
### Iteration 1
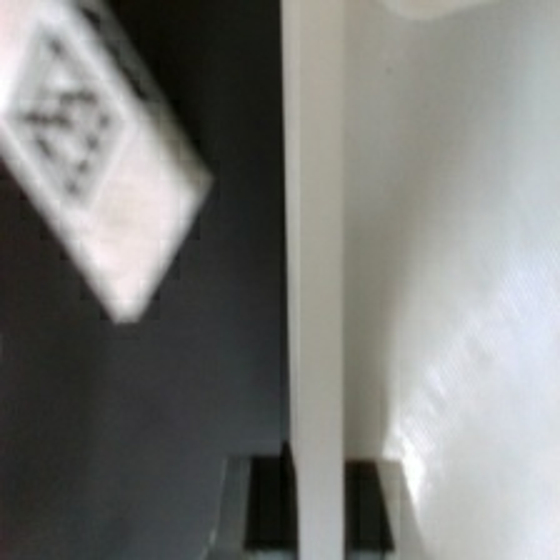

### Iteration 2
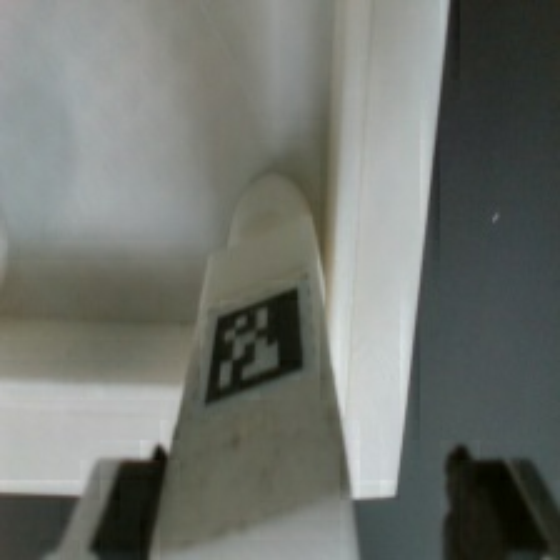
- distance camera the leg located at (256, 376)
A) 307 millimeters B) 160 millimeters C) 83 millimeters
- C
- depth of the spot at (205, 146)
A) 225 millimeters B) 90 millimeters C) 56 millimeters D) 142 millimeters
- D
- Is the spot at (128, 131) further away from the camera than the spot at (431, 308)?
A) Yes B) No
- B
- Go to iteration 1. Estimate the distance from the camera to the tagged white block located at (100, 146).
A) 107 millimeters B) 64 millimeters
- A
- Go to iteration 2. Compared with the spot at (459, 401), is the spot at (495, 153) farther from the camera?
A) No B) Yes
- A
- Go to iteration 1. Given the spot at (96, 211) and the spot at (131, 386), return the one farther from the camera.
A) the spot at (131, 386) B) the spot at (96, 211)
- A
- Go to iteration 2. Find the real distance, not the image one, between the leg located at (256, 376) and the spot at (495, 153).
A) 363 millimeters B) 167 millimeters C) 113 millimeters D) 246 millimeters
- C
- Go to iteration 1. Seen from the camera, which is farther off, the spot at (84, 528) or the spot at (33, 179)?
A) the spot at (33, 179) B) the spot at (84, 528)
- B
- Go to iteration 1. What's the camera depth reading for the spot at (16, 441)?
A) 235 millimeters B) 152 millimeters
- B
